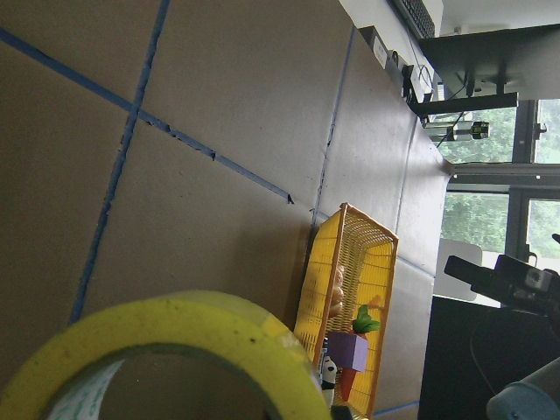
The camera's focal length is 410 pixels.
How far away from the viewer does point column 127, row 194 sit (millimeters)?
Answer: 445 mm
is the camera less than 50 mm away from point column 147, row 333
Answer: No
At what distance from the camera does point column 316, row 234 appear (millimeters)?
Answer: 769 mm
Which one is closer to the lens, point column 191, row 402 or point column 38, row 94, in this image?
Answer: Point column 38, row 94
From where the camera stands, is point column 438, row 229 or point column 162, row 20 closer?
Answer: Point column 162, row 20
